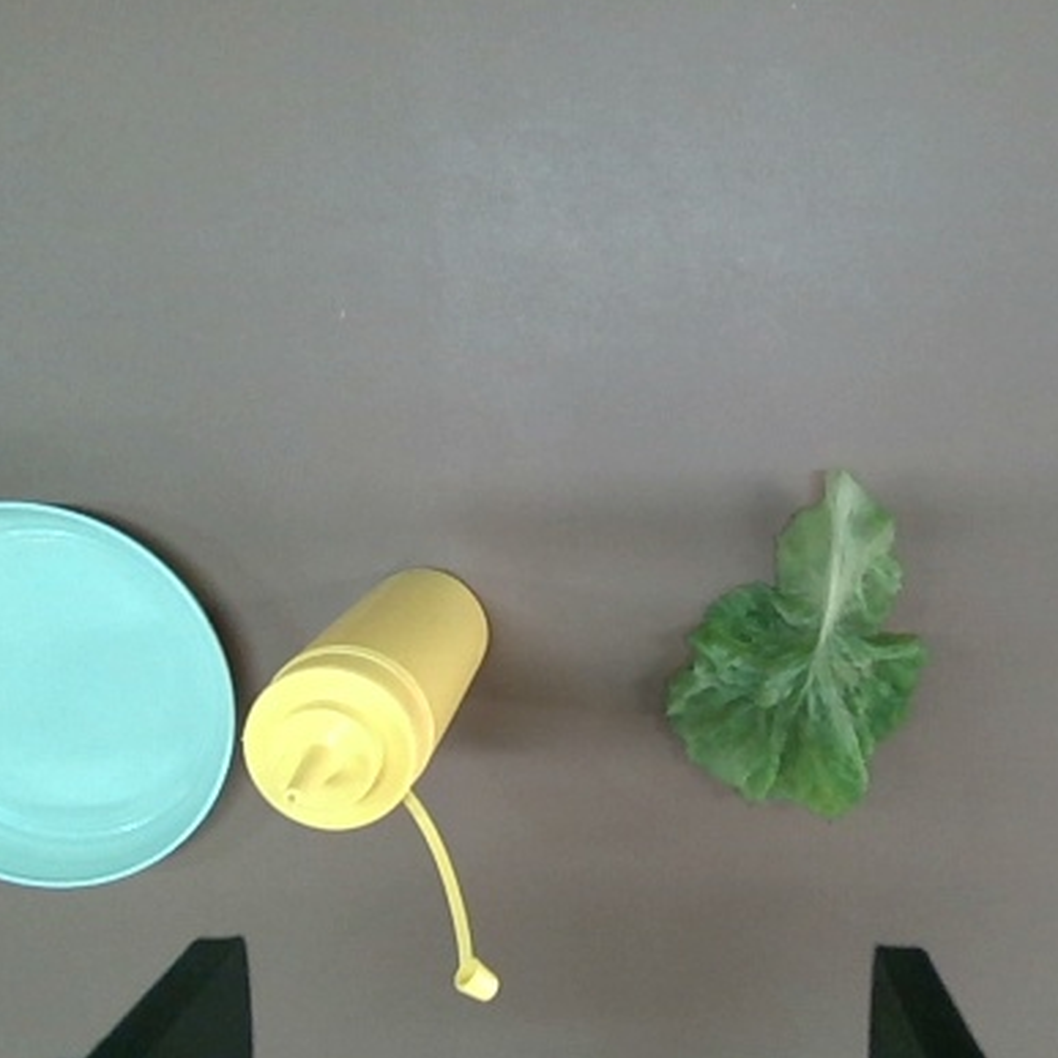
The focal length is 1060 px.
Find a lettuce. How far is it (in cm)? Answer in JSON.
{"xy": [805, 665], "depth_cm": 51.3}
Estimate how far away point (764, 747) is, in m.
0.529
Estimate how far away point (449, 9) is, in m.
0.469
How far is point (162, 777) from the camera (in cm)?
54.3
